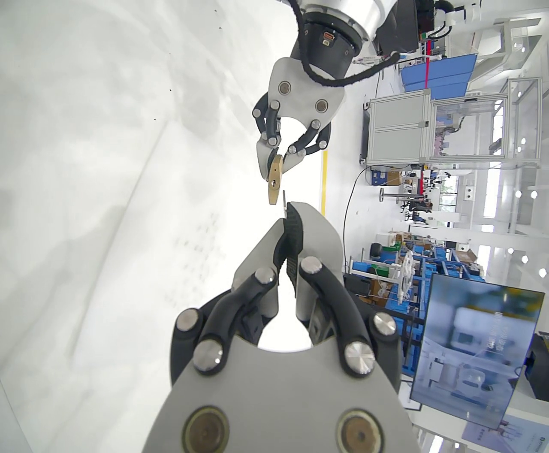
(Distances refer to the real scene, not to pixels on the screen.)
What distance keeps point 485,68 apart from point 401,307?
7.56 metres

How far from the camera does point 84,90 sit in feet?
0.61

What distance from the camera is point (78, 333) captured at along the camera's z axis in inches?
7.80

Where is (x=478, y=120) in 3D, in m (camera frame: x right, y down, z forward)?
(2.413, -1.192, 2.358)

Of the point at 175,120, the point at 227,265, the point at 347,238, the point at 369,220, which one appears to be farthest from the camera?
the point at 369,220

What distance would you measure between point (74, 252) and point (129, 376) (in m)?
0.18

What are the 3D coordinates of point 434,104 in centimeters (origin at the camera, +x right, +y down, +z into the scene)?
(194.6, -143.0, 249.7)

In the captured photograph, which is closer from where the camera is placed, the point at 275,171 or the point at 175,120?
the point at 275,171

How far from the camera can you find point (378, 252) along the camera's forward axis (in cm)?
399.5

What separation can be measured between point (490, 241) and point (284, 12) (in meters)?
7.13

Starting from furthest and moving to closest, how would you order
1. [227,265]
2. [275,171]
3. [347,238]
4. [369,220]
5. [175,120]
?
[369,220] > [347,238] > [227,265] > [175,120] > [275,171]

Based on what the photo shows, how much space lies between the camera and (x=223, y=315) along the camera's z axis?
70 millimetres

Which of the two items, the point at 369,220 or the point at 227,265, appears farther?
the point at 369,220

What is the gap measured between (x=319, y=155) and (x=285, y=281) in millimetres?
363

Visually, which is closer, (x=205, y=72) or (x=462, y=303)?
(x=205, y=72)

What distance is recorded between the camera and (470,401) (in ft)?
5.73

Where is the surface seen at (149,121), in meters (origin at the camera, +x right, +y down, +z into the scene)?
(-0.161, -0.118, 0.239)

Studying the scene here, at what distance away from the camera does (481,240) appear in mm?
5112

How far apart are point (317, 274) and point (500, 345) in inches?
102.93

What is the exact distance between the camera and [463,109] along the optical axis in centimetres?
237.7

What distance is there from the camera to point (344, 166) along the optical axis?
2598mm

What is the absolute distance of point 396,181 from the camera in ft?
11.51

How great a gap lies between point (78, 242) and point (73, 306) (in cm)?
7.0
